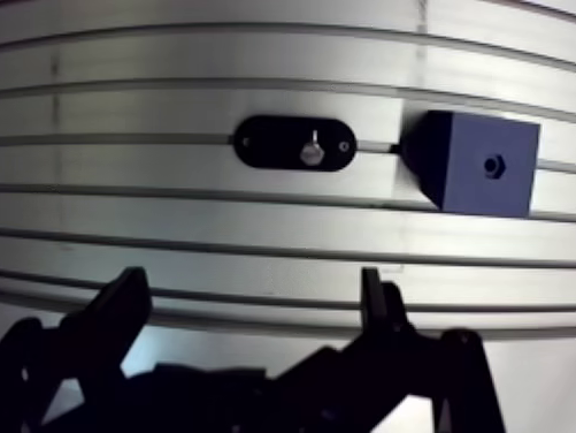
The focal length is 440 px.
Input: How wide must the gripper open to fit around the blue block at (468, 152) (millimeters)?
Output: about 75 mm
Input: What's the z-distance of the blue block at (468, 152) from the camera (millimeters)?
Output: about 312 mm
